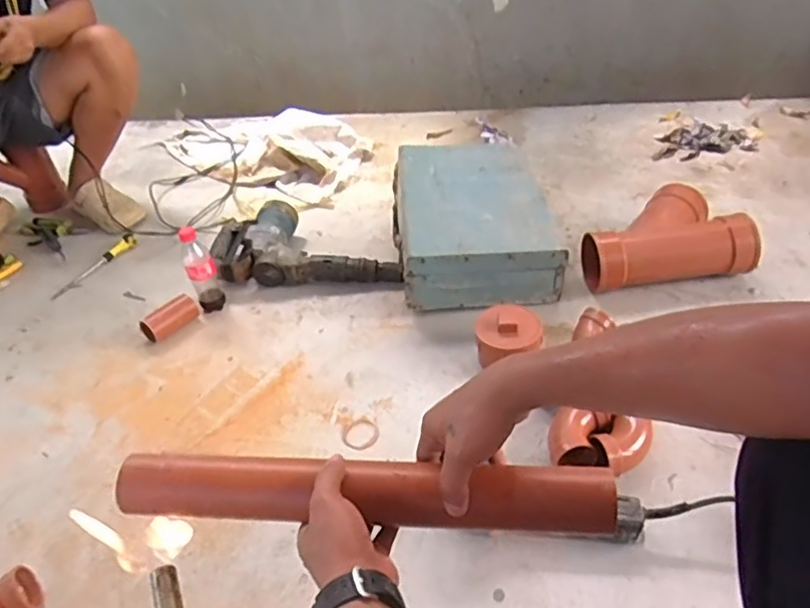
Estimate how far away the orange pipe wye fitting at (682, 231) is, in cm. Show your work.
Edges: (580, 252), (758, 228)
Actual size ≈ 35.1 cm
Size in pixels = √((758 − 580)² + (252 − 228)²) = 180 px
Focal length ≈ 610 px
Distance from the camera = focal length × actual size / size in pixels = 610 × 35.1 / 180 = 119.0 cm
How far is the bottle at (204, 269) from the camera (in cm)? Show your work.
Edges: (183, 226), (218, 311)
Actual size ≈ 18.5 cm
Size in pixels = √((218 − 183)² + (311 − 226)²) = 92 px
Distance from the camera = focal length × actual size / size in pixels = 610 × 18.5 / 92 = 122.7 cm
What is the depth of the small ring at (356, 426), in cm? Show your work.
Edges: (341, 434), (379, 434)
Actual size ≈ 6.3 cm
Size in pixels = 379 − 341 = 38 px
Distance from the camera = focal length × actual size / size in pixels = 610 × 6.3 / 38 = 101.1 cm
